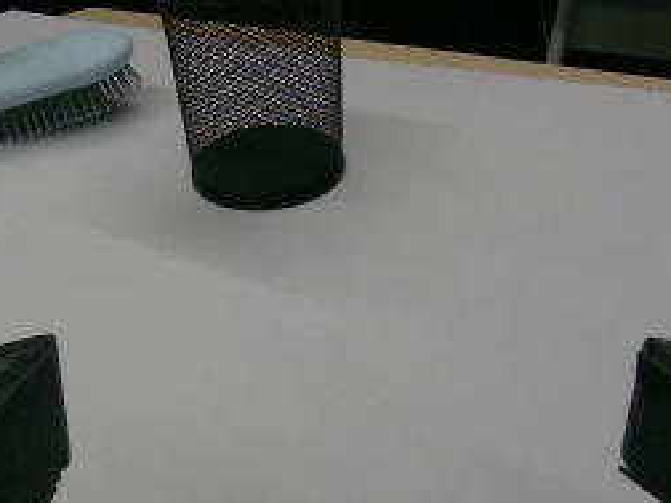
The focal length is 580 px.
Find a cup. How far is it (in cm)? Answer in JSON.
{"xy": [256, 46], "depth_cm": 23.5}
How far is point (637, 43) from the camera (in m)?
1.413
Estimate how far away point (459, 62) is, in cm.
46.6
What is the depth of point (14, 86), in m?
0.339
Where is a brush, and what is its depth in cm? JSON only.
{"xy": [54, 83], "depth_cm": 34.7}
